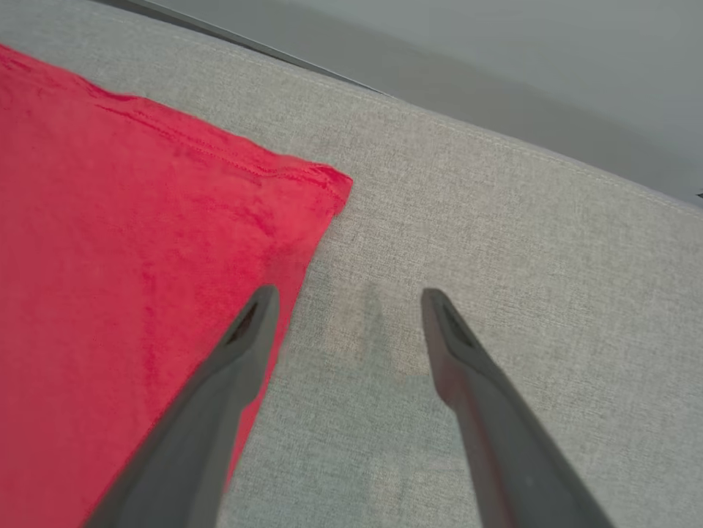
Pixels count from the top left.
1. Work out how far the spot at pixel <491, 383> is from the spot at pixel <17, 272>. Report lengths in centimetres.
22.5 cm
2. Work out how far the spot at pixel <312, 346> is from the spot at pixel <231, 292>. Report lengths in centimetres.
5.2 cm
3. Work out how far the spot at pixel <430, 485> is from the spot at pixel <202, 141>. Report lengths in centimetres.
22.5 cm
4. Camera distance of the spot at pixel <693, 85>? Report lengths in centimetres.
28.9 cm
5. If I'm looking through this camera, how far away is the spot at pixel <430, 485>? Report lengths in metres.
0.193 m
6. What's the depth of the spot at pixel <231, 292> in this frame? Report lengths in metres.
0.186 m
